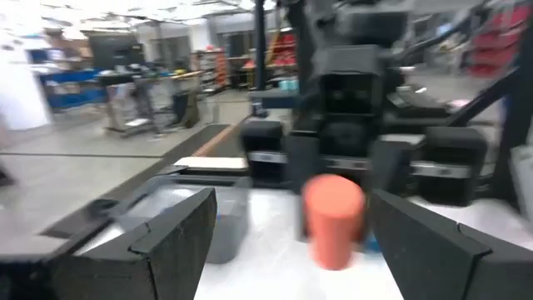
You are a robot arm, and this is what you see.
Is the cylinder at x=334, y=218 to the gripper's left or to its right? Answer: right
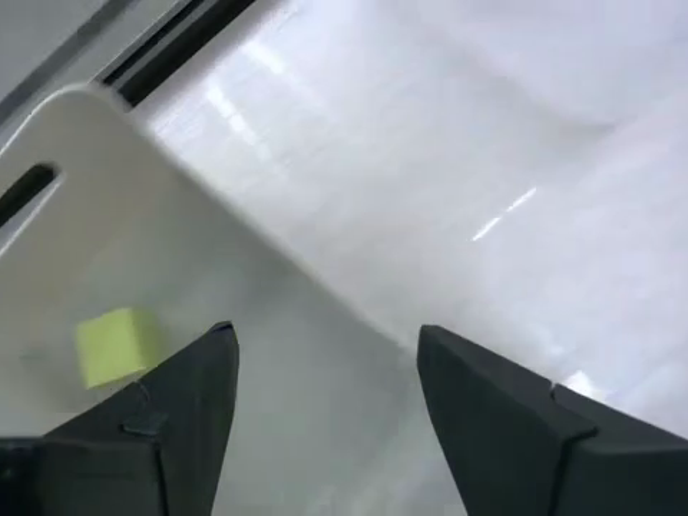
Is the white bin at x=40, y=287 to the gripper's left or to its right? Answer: left
